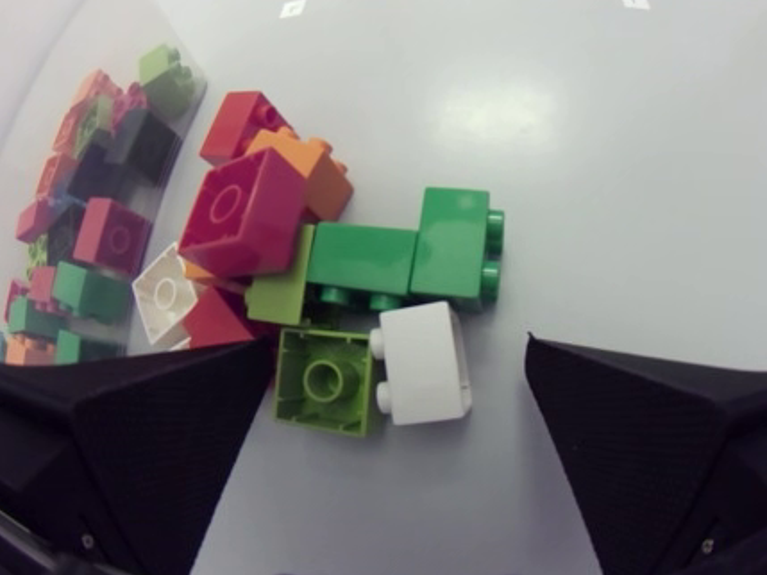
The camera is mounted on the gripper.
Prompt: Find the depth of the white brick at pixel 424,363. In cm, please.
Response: 10.3 centimeters

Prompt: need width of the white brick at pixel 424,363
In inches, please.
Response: 0.8 inches

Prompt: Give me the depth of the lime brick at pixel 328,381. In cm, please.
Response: 12.5 centimeters

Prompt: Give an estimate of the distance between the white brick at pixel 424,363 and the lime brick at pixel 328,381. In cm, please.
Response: 3.9 centimeters

